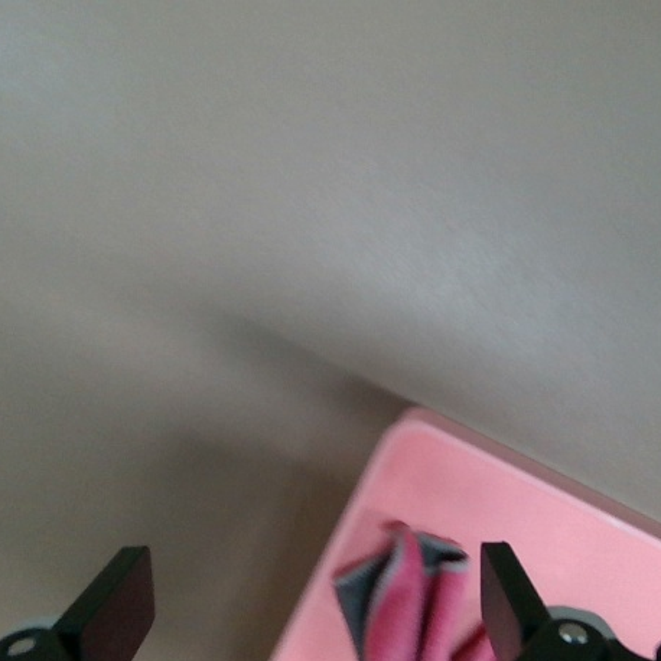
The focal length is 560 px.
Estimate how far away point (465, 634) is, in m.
0.327
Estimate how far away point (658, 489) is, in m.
0.323
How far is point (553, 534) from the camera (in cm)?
32.7
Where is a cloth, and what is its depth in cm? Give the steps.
Position in the image: (401, 598)
Edge pixels: (350, 631), (461, 601)
Span in pixels = sqrt((461 - 350)^2 + (631 - 601)^2) = 115 px
Physical span: about 6.6 cm
Depth = focal length * physical span / span in pixels = 560 * 6.6 / 115 = 32.1 cm
